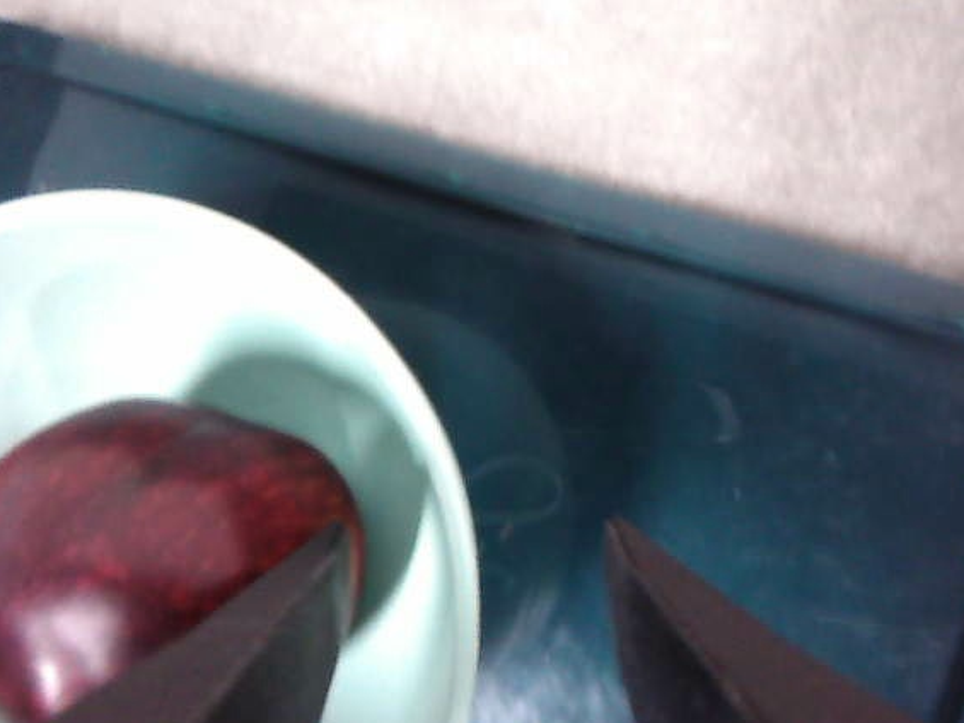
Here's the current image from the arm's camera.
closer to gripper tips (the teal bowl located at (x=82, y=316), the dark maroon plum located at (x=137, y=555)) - the dark maroon plum
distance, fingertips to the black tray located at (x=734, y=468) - 5.2cm
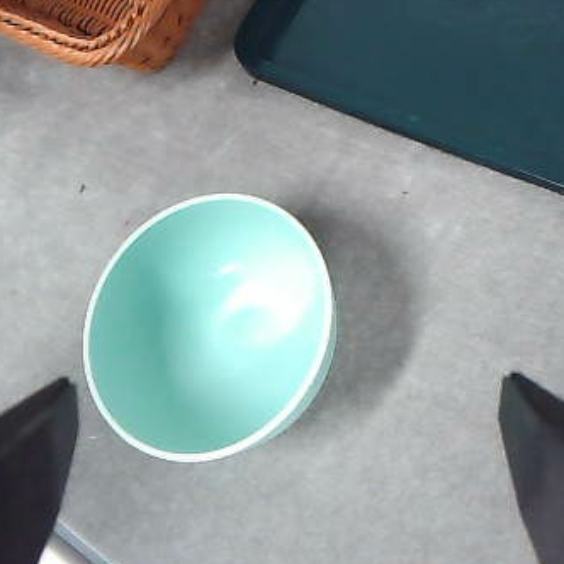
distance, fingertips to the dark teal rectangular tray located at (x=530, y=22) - 32.2cm
